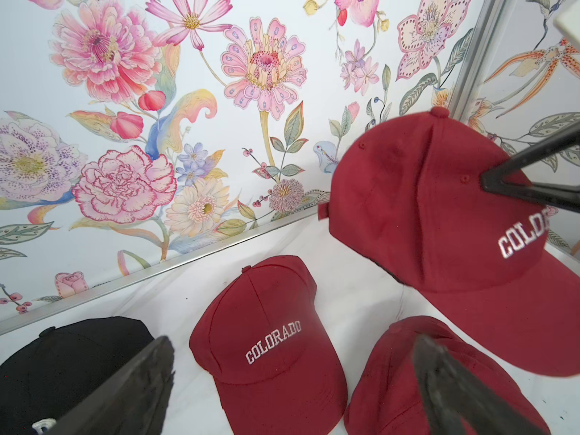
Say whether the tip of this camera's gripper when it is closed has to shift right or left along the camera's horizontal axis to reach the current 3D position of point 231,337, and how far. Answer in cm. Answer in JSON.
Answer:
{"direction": "left", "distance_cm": 7.5}

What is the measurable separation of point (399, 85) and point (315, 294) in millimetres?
456

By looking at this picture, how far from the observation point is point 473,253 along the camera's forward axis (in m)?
0.203

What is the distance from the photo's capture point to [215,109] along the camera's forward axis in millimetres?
409

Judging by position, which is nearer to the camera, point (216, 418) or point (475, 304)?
point (475, 304)

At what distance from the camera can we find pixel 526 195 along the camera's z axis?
0.618 feet

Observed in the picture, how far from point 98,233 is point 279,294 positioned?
1.152ft

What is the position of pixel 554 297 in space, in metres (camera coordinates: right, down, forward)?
(0.231, 0.065, 0.210)

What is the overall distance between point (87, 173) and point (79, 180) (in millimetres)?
16

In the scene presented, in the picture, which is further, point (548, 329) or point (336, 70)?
point (336, 70)

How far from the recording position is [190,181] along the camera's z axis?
0.458 metres

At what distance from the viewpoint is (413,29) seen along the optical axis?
0.467 meters

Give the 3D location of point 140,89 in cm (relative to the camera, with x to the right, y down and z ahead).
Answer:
(-21.7, -17.4, 35.4)

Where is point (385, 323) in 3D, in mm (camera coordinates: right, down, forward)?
(151, 156, 385)

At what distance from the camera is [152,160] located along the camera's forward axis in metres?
0.413

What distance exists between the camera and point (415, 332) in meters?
0.309

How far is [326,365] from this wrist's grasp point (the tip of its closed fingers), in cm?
28.4

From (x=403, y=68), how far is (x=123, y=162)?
564 millimetres

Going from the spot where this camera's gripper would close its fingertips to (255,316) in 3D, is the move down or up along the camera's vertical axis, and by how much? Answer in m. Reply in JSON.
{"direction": "down", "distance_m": 0.068}

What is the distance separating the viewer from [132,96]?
356 mm

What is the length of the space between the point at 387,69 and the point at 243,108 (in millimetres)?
312

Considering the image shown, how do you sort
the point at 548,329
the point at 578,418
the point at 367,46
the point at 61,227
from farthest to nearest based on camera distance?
the point at 367,46
the point at 61,227
the point at 578,418
the point at 548,329

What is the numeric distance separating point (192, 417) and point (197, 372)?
0.160ft

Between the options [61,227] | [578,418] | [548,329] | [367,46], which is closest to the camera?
[548,329]

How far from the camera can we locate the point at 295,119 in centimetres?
47.8

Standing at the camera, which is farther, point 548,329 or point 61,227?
point 61,227

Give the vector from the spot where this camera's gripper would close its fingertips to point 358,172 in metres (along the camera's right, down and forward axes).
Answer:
(0.064, -0.090, 0.137)
